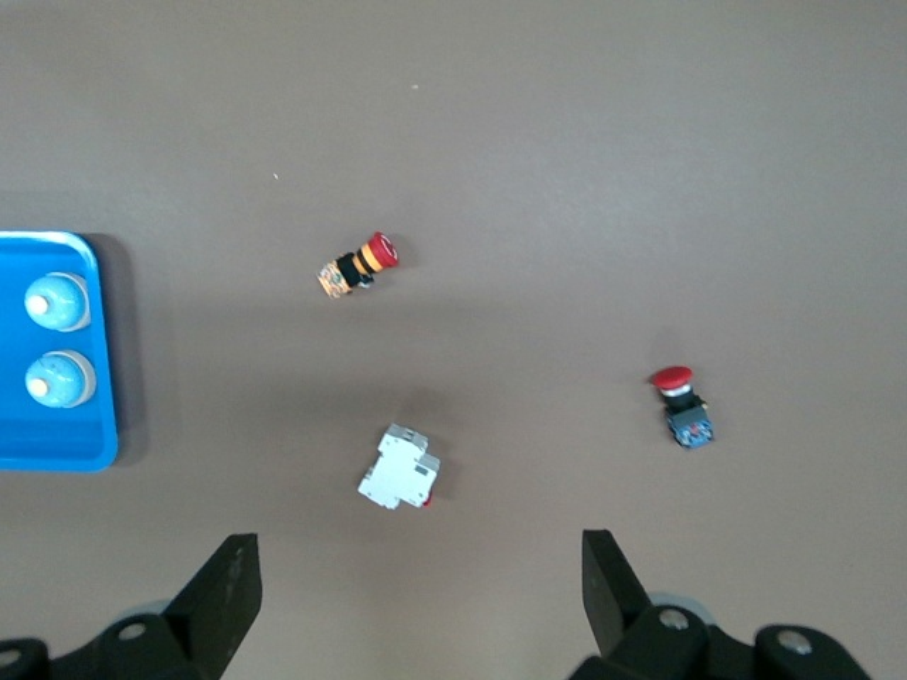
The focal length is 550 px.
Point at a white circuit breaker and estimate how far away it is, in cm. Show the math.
Position in the image: (404, 471)
Endpoints: (387, 508), (421, 435)
Size in the image = √((421 − 387)² + (508 − 435)²) = 81 px
Real size ≈ 8.4 cm
Distance = focal length × real size ÷ size in the image = 550 × 8.4 ÷ 81 = 57.0 cm
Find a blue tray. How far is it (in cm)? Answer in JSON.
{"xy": [51, 439], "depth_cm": 63.4}
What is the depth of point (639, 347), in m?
0.557
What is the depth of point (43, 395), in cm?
57.8
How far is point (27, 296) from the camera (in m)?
0.562
